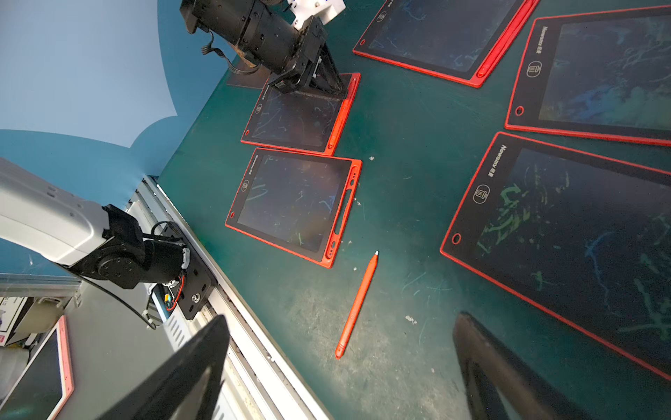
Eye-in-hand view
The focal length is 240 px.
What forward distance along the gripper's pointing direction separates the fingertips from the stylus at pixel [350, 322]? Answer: approx. 12.0 centimetres
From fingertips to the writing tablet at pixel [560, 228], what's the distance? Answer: approx. 24.3 centimetres
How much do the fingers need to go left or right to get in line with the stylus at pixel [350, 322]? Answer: 1.6 centimetres right
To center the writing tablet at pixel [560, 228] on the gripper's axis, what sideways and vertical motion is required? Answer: 20.7 centimetres right and 3.5 centimetres down
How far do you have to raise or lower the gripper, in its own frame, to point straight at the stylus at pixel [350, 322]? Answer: 15.4 centimetres down
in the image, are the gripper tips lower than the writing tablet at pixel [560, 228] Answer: yes
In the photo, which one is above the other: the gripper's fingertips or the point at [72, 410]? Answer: the gripper's fingertips
